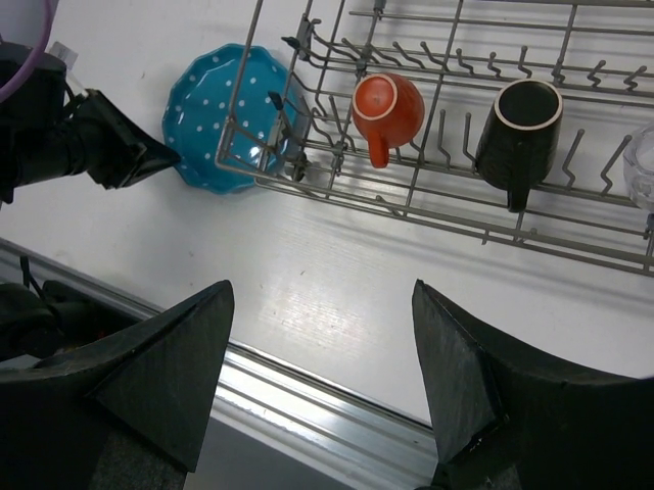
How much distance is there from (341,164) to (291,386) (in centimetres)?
27.4

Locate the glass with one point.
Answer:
(642, 155)

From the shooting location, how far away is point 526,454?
0.205ft

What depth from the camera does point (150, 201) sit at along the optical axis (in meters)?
0.573

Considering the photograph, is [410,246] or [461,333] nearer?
[461,333]

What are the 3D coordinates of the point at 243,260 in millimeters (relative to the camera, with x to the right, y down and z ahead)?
(-118, 23, 519)

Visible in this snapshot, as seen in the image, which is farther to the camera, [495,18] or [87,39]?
[87,39]

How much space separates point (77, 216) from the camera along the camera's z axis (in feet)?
2.022

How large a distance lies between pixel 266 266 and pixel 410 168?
21.3 centimetres

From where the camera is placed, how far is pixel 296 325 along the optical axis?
0.490 meters

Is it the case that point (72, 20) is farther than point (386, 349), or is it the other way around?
point (72, 20)

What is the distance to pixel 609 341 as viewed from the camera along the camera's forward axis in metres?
0.388

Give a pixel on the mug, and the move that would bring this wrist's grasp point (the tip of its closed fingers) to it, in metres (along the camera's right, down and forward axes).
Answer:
(523, 125), offset (0.151, -0.110, 0.160)

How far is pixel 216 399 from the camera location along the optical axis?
514 mm

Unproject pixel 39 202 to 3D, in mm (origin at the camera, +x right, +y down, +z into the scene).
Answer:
(-480, -65, 645)

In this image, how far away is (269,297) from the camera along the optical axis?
0.504 metres

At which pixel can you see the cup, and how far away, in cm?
(386, 105), 32.7 cm

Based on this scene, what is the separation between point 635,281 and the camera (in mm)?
385

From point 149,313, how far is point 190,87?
1.045ft

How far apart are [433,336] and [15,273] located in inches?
30.11
